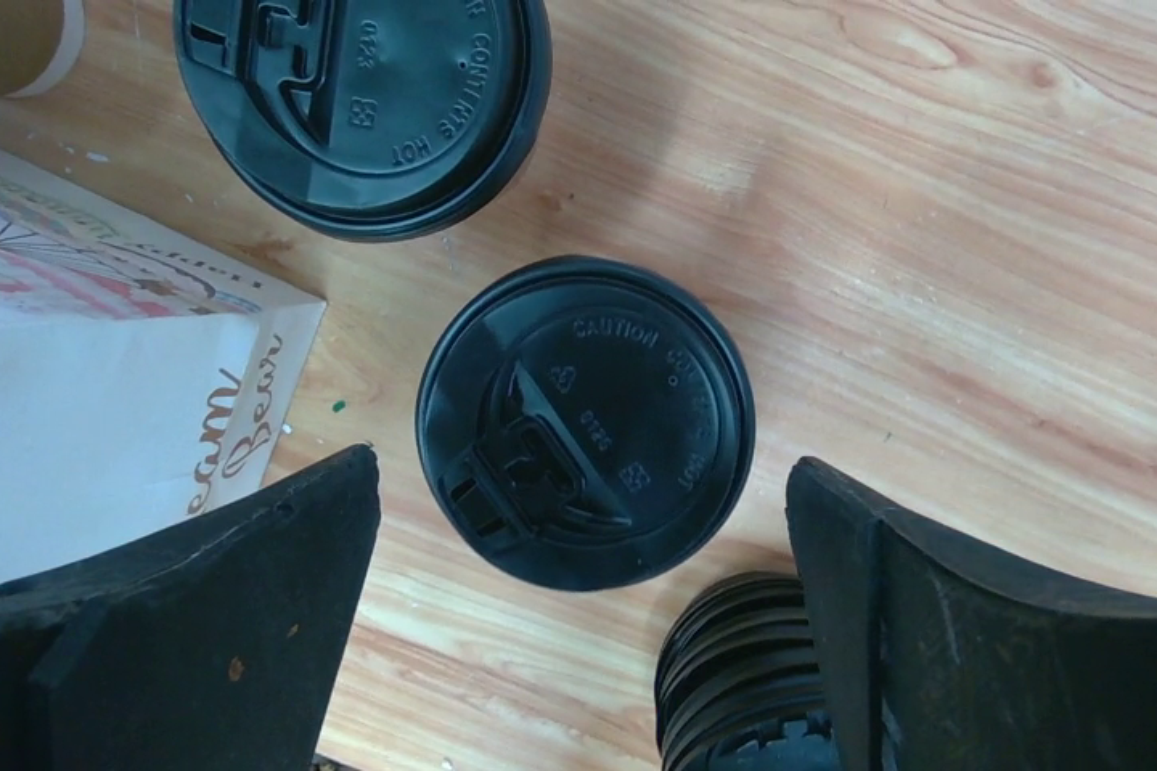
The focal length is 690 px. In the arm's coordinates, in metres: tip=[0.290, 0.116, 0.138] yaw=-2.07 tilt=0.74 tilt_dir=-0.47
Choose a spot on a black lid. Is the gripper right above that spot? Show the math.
Black lid: at (584, 402)
Spot straight below the gripper: (588, 440)
Gap right in the picture: about -0.001 m
Gap up in the picture: about 0.010 m
Picture right, in the arm's axes = (cos(yaw), sin(yaw)) = (cos(-2.07), sin(-2.07)) = (-0.479, -0.878)
Picture up, in the arm's axes = (-sin(yaw), cos(yaw)) = (0.878, -0.479)
Move = gap right * picture right + gap up * picture up = -0.001 * (-0.479, -0.878) + 0.010 * (0.878, -0.479) = (0.009, -0.004) m
Target = tip + move = (0.290, 0.116) + (0.009, -0.004) = (0.299, 0.112) m
Distance to move = sqrt(0.009^2 + (-0.004)^2) = 0.010 m
Lined up (within 0.02 m)? 0.010 < 0.02, so yes
